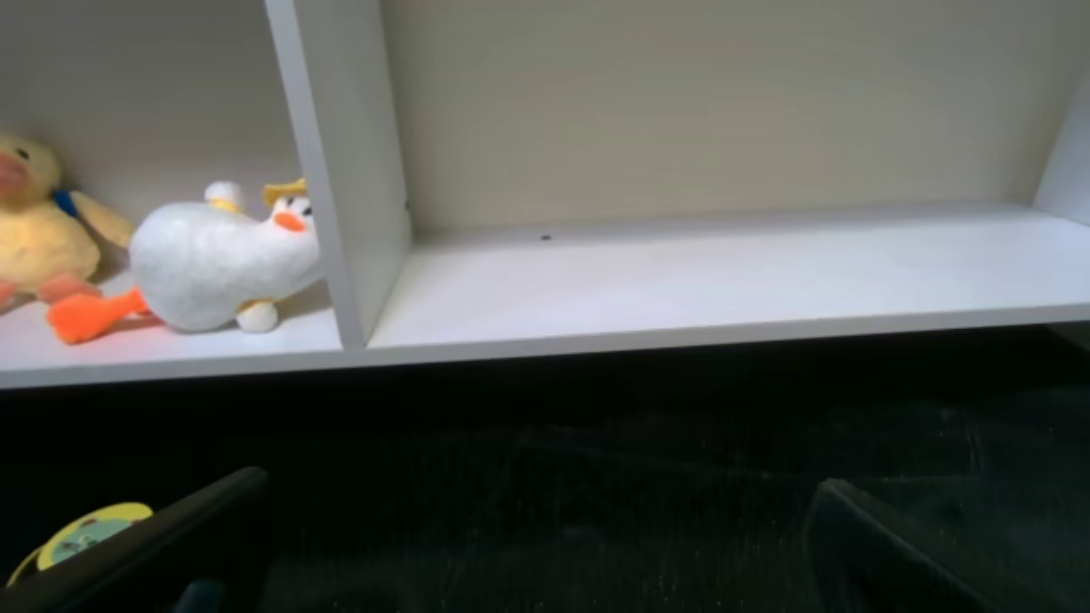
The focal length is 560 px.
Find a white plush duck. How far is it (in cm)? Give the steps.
Location: (222, 263)
Opposite edges: (179, 202), (187, 331)
Size in the image = sqrt((187 - 179)^2 + (331 - 202)^2) = 129 px
Physical size: about 7.7 cm
Depth = focal length * physical size / size in the image = 560 * 7.7 / 129 = 33.4 cm
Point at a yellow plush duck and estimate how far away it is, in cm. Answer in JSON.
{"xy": [51, 254], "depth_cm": 38.1}
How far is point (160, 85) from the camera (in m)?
0.397
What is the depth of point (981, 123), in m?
0.466
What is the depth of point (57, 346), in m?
0.335
